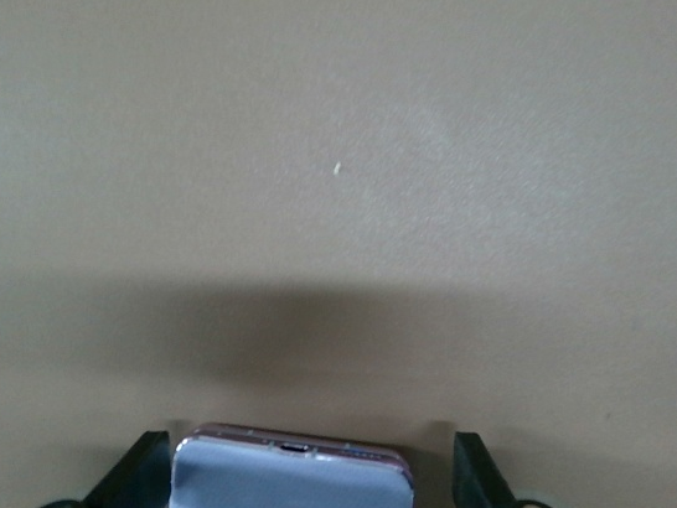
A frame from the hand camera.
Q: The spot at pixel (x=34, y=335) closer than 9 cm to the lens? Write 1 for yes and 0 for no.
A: 0
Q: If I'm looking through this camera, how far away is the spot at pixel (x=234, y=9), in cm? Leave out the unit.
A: 15.5
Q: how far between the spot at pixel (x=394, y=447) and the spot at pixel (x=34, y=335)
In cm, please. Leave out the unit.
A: 12.6
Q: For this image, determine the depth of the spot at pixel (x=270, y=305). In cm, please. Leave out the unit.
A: 15.7
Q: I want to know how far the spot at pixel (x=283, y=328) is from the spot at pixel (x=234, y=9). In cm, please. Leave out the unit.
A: 10.4
